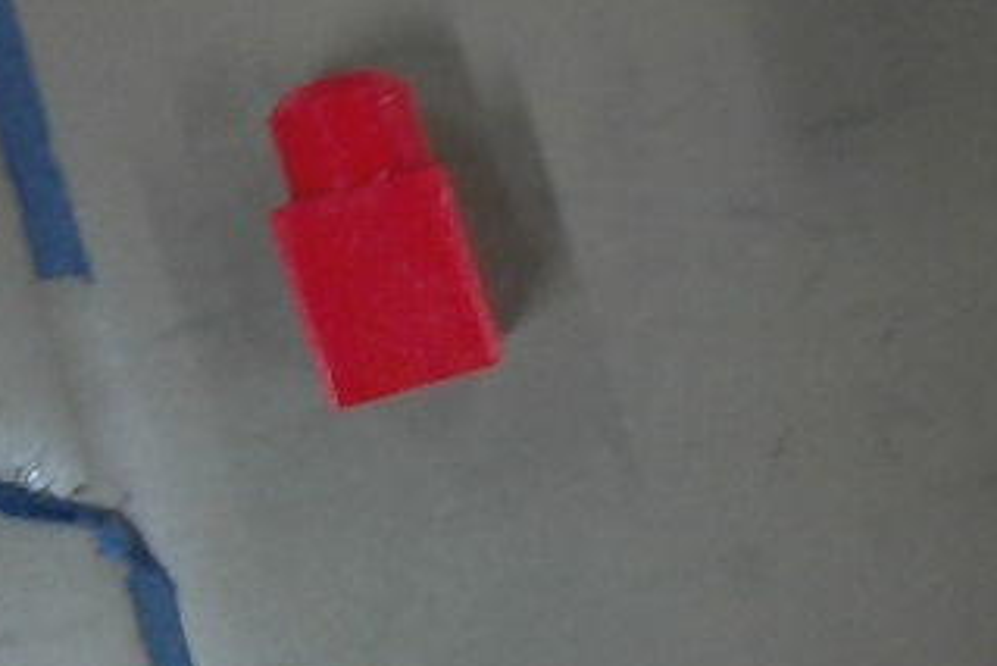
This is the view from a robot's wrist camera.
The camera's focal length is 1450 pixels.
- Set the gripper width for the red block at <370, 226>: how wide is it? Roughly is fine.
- Close to 3 centimeters.
